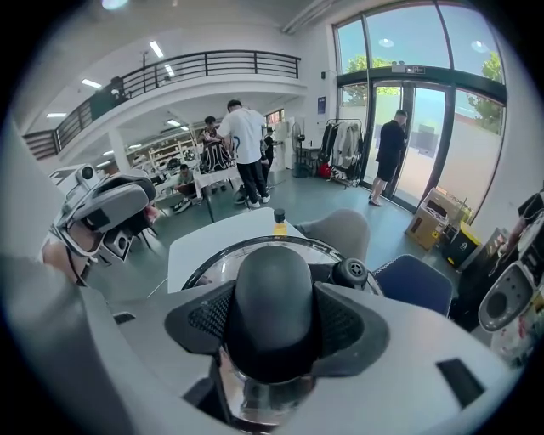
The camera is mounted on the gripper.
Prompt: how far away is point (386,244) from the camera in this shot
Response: Depth: 66 in.

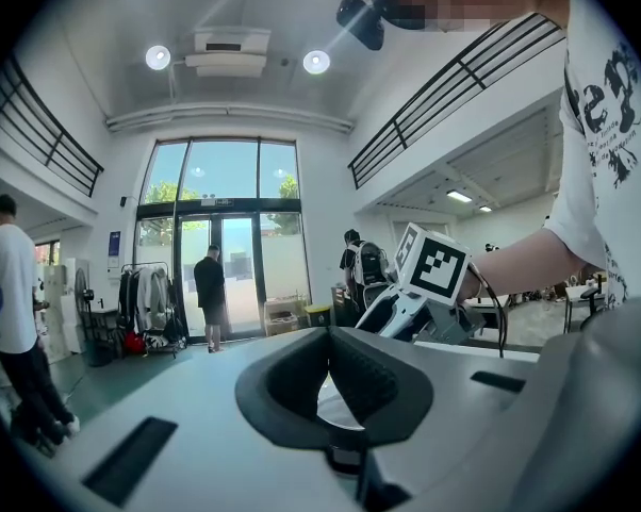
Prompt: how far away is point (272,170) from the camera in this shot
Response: Depth: 156 in.

